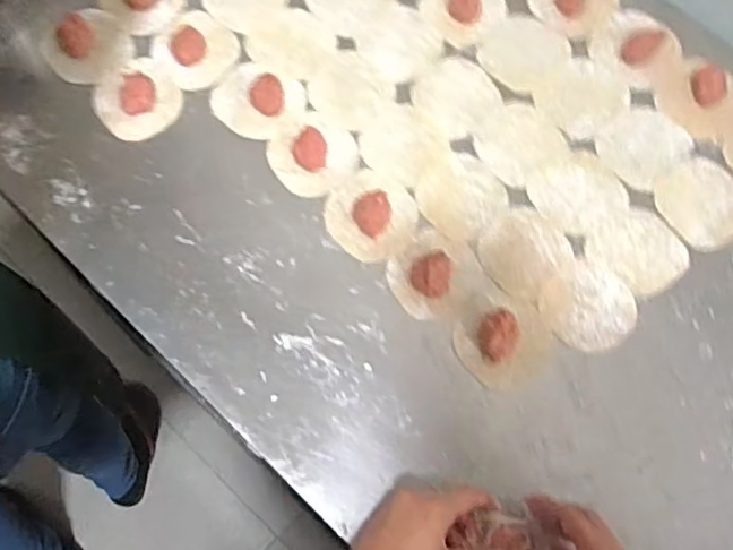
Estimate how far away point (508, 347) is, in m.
0.57
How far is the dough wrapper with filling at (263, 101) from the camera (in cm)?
64.4
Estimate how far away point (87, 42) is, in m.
0.65
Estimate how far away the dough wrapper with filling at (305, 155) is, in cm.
63.1
